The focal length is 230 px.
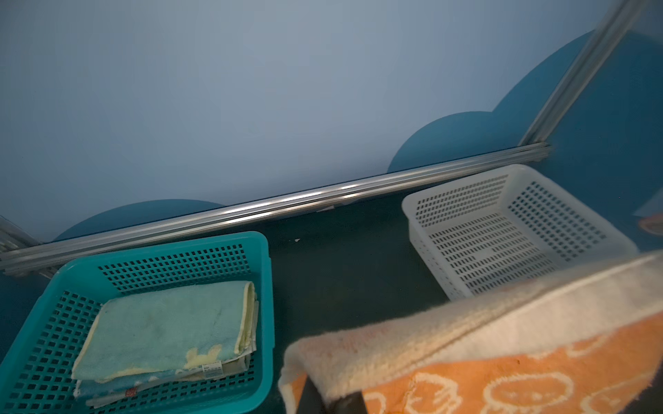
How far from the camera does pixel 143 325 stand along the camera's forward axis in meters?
0.379

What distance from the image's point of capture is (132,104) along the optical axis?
34.1cm

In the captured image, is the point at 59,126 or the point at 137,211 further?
the point at 137,211

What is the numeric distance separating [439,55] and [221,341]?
581 millimetres

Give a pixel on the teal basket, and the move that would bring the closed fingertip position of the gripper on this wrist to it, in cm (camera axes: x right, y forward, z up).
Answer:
[267, 286], offset (-9.4, 26.7, -4.6)

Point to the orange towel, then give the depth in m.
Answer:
(502, 376), 0.142 m

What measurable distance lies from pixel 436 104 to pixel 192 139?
0.480 meters

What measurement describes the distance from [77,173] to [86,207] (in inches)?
3.03

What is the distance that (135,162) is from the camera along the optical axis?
0.403 meters

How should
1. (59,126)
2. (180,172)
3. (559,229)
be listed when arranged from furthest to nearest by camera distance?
(559,229) → (180,172) → (59,126)

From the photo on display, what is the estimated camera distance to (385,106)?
0.455 metres

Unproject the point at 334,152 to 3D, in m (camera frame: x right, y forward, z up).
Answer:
(0.013, 0.503, 0.138)

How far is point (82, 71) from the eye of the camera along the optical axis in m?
0.300

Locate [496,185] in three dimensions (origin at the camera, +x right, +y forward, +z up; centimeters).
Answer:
(39.8, 54.6, 7.8)

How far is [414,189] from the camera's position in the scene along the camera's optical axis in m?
0.614

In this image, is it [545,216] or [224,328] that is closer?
[224,328]

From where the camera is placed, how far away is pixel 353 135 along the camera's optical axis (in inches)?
19.08

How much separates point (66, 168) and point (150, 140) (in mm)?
142

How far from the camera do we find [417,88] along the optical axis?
0.448m

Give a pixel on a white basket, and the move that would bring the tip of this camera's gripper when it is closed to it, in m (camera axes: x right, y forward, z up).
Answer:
(406, 209), offset (0.159, 0.370, 0.070)
